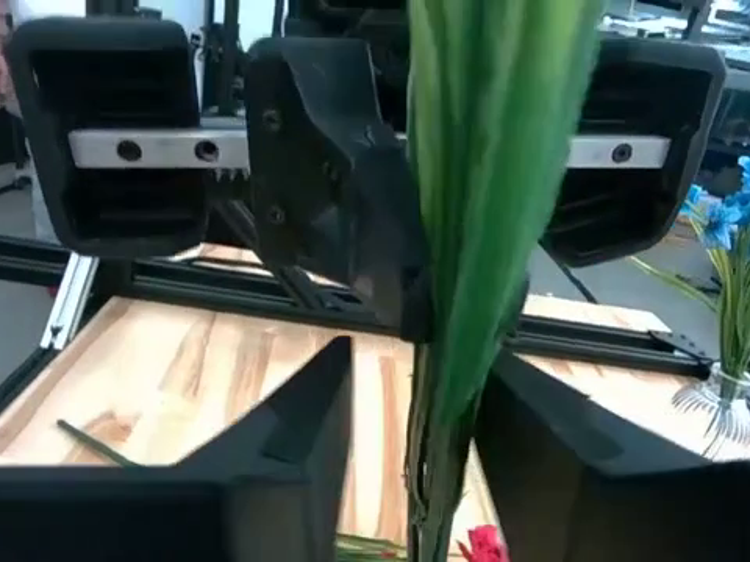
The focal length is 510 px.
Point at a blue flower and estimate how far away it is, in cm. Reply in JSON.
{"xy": [724, 216], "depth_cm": 35.4}
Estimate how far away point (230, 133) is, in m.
0.13
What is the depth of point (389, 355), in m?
0.56
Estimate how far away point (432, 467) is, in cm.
8.8
